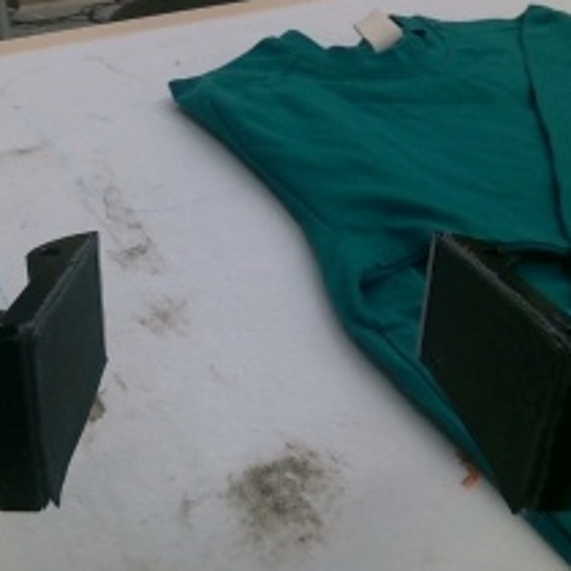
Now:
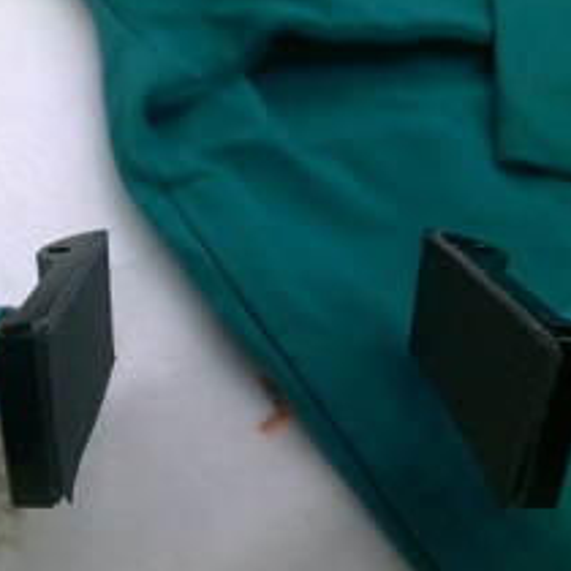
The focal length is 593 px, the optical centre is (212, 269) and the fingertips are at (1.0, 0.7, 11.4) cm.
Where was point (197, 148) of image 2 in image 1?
[394, 308]
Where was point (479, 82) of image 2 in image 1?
[566, 280]
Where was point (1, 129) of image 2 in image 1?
[252, 288]
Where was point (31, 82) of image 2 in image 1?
[264, 259]
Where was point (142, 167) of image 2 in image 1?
[365, 318]
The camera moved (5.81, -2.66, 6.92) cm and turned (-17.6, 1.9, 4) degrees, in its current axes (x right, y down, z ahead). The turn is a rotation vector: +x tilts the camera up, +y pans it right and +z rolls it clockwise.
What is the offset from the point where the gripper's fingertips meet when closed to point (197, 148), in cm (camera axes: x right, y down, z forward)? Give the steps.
In image 1: (394, 308)
Lens distortion: small
Corrected for the turn = (394, 308) rotated by (17.6, -1.9, -4) degrees = (374, 111)
Shift in x = 374 − 197 = 177 px
Pixels from centre = 374 − 212 = 162 px
Depth = (focal length × move right − pixels from centre × move ahead) / shift = (593 × 5.81 − 162 × 6.92) / 177 = (3445.33 − 1121.04) / 177 = 2324.29 / 177 = 13.1 cm
Right of the camera = (x − centre x) × depth / focal length = (197 − 212) × 13.1 / 593 = -0.3 cm
Down from the camera = (y − centre y) × depth / focal length = (148 − 269) × 13.1 / 593 = -2.7 cm
From the fingertips = (right, down, depth) − fingertips = (-0.3, -2.7, 13.1) − (1.0, 0.7, 11.4) = (-1.3, -3.4, 1.7) cm
Between the fingers? no
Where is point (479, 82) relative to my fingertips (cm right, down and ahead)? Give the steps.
In image 1: (566, 280)
Lens distortion: small
Corrected for the turn = (566, 280) rotated by (17.6, -1.9, -4) degrees = (550, 69)
Shift in x = 550 − 479 = 71 px
Pixels from centre = 550 − 212 = 338 px
Depth = (focal length × move right − pixels from centre × move ahead) / shift = (593 × 5.81 − 338 × 6.92) / 71 = (3445.33 − 2338.96) / 71 = 1106.37 / 71 = 15.6 cm
Right of the camera = (x − centre x) × depth / focal length = (479 − 212) × 15.6 / 593 = 7.0 cm
Down from the camera = (y − centre y) × depth / focal length = (82 − 269) × 15.6 / 593 = -4.9 cm
From the fingertips = (right, down, depth) − fingertips = (7.0, -4.9, 15.6) − (1.0, 0.7, 11.4) = (6.0, -5.6, 4.2) cm
Between the fingers? no
